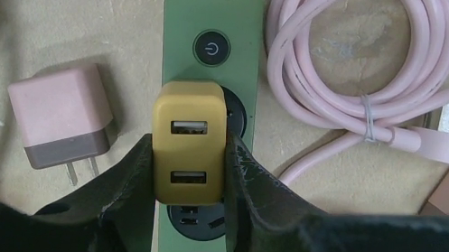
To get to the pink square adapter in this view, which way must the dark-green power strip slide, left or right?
left
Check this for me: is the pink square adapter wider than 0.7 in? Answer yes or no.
yes
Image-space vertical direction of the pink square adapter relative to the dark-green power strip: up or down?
down
